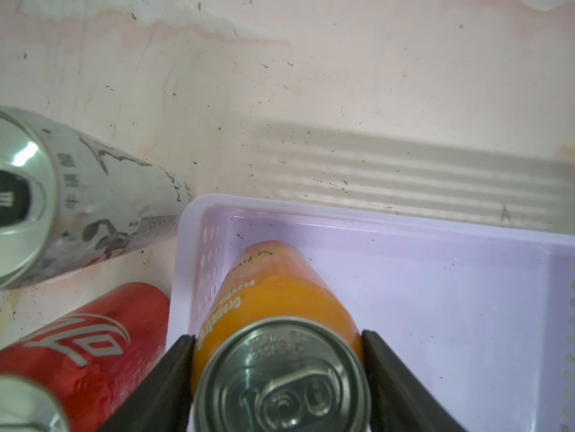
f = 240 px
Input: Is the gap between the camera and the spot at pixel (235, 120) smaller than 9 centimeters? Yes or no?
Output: No
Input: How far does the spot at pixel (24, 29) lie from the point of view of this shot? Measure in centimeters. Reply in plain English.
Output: Looking through the camera, the spot at pixel (24, 29) is about 19.2 centimeters away.
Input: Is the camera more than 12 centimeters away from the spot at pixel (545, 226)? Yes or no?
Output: Yes
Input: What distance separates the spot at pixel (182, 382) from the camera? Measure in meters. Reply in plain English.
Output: The z-distance from the camera to the spot at pixel (182, 382) is 0.080 meters.
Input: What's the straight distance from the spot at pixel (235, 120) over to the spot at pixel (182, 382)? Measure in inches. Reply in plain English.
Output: The distance of the spot at pixel (235, 120) from the spot at pixel (182, 382) is about 7.4 inches.
